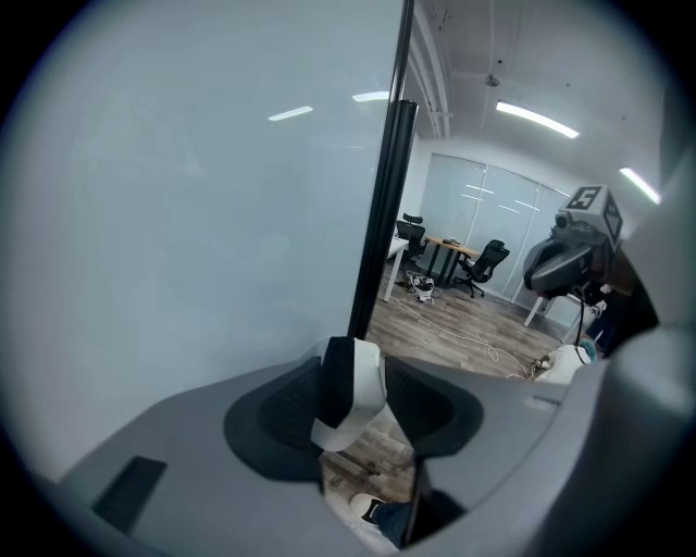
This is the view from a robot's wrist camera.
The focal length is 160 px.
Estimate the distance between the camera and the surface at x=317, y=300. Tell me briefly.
I'd say 11.4 cm.
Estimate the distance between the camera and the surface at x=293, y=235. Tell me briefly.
I'd say 7.5 cm.
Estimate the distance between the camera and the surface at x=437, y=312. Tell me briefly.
I'd say 198.9 cm.
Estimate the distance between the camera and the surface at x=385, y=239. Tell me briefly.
I'd say 17.9 cm.
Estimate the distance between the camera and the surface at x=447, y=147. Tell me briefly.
I'd say 258.9 cm.
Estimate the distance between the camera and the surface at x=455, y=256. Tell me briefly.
I'd say 286.0 cm.
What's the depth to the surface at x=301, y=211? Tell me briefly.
Roughly 7.4 cm from the viewpoint.
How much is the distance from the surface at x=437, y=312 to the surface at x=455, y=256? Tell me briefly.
153.1 cm
